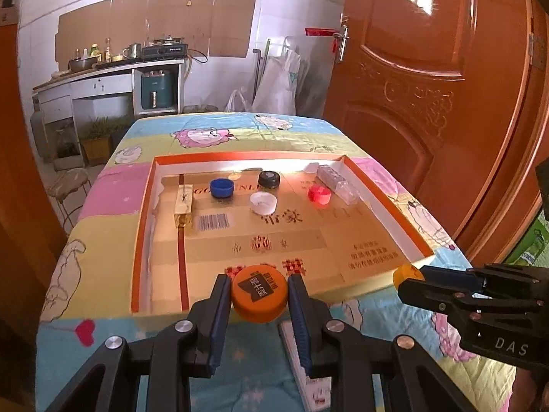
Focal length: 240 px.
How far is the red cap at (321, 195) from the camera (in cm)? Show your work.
Real size ≈ 3.1 cm
Endpoints: (308, 189), (330, 200)
Size in pixels = √((330 − 308)² + (200 − 189)²) = 25 px
Distance from the camera = focal length × real size ÷ size in pixels = 240 × 3.1 ÷ 25 = 29.8 cm
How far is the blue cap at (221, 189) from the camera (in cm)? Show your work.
Real size ≈ 3.0 cm
Endpoints: (209, 189), (234, 189)
Size in pixels = 234 − 209 = 25 px
Distance from the camera = focal length × real size ÷ size in pixels = 240 × 3.0 ÷ 25 = 28.8 cm
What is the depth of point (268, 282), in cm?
11.8
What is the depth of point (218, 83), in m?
1.745
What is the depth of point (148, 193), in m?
0.243
